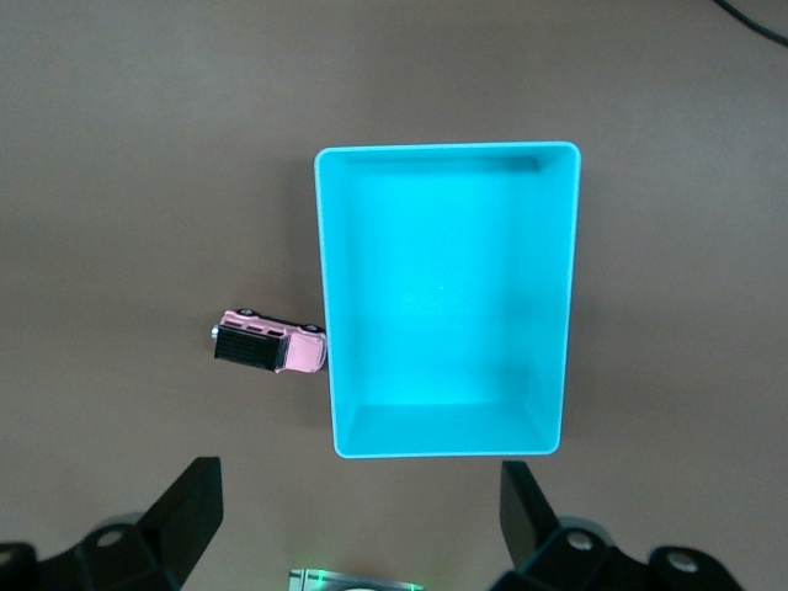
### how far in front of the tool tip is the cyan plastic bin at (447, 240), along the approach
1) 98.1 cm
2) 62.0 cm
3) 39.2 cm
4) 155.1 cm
3

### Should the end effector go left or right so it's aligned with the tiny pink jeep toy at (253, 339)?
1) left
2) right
1

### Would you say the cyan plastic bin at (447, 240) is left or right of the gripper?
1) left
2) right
2

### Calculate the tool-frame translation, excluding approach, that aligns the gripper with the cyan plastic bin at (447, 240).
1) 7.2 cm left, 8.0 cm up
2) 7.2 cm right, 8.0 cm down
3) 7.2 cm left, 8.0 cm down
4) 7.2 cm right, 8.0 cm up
4

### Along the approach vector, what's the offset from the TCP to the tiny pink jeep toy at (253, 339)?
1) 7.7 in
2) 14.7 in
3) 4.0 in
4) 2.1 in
2

